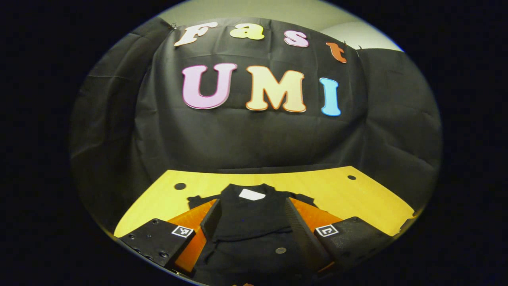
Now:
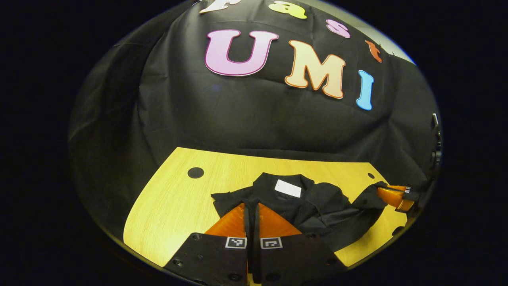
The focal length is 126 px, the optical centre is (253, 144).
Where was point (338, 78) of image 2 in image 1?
[297, 93]
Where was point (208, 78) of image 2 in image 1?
[187, 112]
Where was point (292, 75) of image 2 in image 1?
[252, 100]
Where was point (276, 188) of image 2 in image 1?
[240, 195]
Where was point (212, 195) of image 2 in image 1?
[187, 199]
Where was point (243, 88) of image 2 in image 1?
[215, 118]
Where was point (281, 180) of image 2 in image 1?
[246, 189]
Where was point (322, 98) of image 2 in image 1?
[285, 115]
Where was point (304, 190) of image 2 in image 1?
[266, 196]
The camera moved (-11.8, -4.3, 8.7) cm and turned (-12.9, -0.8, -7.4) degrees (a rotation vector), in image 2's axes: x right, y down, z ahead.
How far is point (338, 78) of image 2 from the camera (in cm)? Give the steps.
In image 1: (297, 93)
Lens distortion: too large to triangulate
Depth by eye ~ 43.7 cm
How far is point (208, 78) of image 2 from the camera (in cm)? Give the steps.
In image 1: (187, 112)
Lens distortion: too large to triangulate
Depth by eye ~ 43.8 cm
